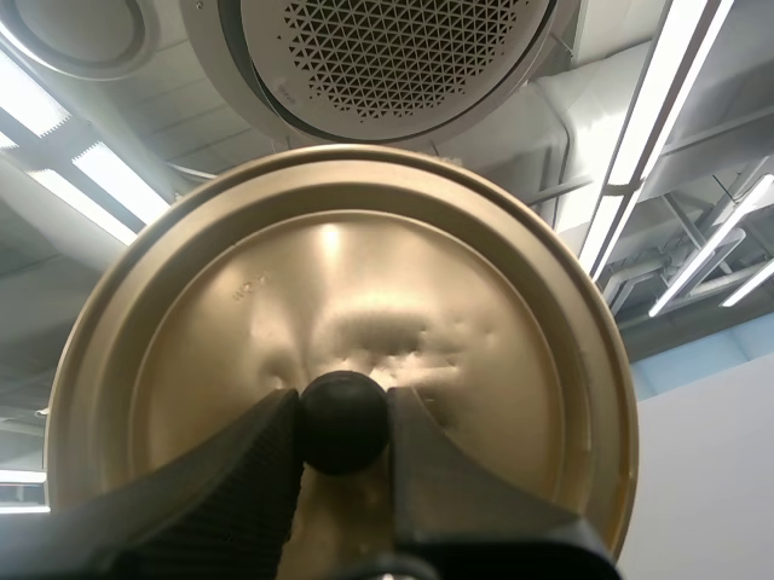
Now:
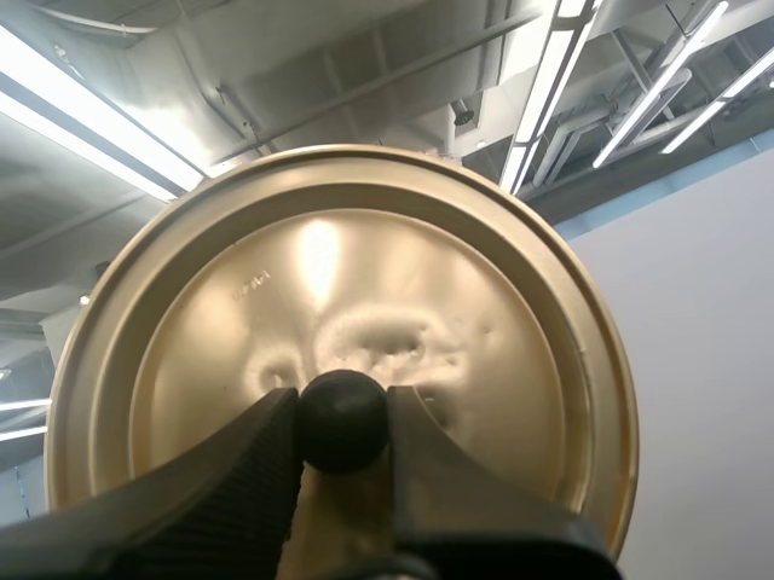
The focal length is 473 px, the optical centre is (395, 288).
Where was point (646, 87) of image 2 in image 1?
[699, 244]
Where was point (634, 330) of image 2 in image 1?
[690, 502]
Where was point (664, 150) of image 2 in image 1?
[724, 303]
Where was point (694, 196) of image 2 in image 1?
[743, 371]
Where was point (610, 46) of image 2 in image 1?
[660, 206]
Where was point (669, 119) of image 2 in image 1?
[727, 273]
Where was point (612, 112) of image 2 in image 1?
[666, 265]
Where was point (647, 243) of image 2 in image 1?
[698, 413]
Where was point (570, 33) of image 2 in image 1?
[620, 197]
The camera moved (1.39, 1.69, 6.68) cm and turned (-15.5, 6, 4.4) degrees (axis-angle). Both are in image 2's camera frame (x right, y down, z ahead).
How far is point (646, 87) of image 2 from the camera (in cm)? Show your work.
Match in image 1: (699, 244)
Lens distortion: small
Without the rotation = (699, 244) rotated by (15.5, -6, -4.4) degrees = (642, 93)
Parallax in y = 93 - 87 = 6 px, too small to triangulate
Depth ≈ 253.9 cm
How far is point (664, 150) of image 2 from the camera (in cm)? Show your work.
Match in image 1: (724, 303)
Lens distortion: small
Without the rotation = (724, 303) rotated by (15.5, -6, -4.4) degrees = (660, 153)
Parallax in x = 660 - 664 = -4 px, too small to triangulate
Depth ≈ 342.4 cm
